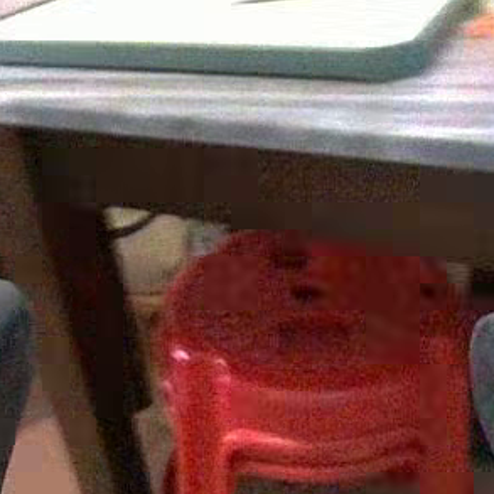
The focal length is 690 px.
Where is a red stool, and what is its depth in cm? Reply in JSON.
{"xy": [314, 386], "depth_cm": 59.8}
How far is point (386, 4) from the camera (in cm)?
49.7
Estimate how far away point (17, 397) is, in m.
0.094
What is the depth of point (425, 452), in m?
0.645
